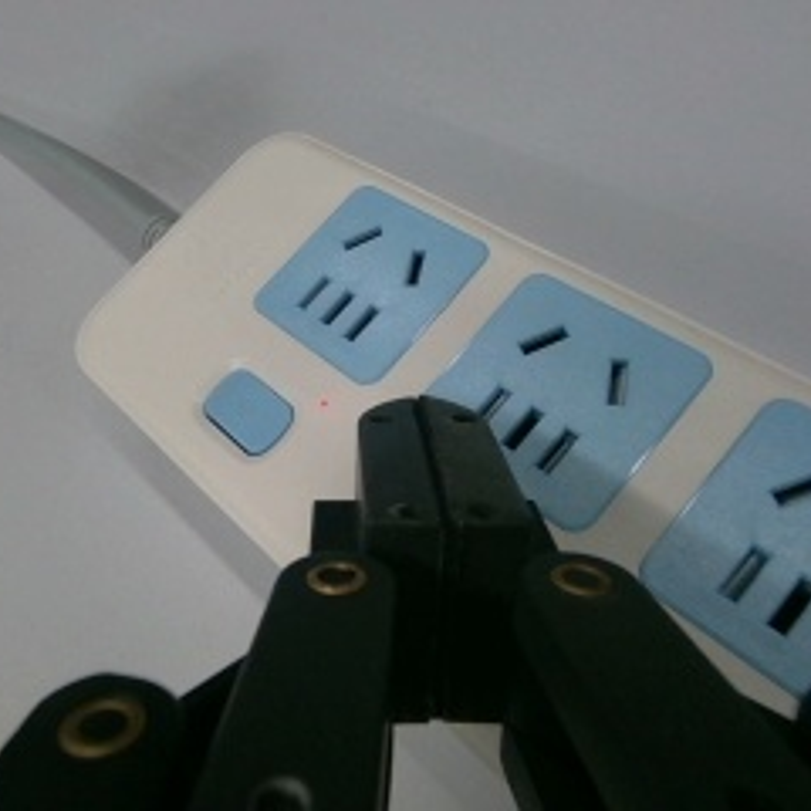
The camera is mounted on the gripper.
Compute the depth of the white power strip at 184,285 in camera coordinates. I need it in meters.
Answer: 0.150
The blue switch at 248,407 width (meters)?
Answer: 0.011
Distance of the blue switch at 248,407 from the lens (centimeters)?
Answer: 13.1
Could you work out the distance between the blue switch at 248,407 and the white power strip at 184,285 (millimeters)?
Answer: 35
